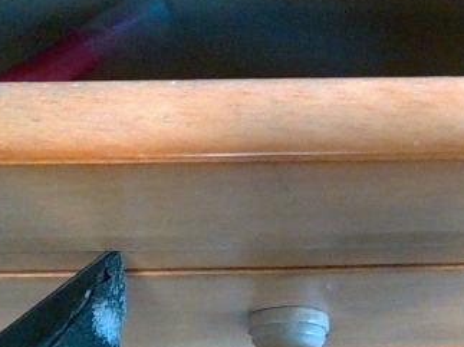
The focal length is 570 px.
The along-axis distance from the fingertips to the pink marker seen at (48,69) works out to 115 mm.
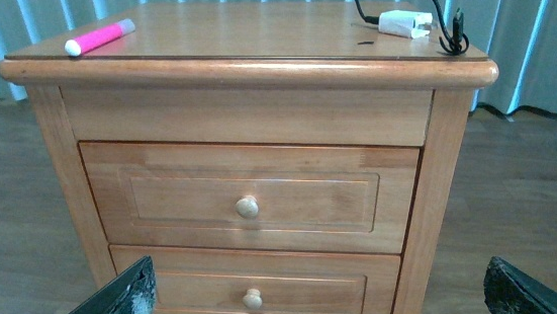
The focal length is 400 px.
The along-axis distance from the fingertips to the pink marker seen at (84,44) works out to 339 mm.
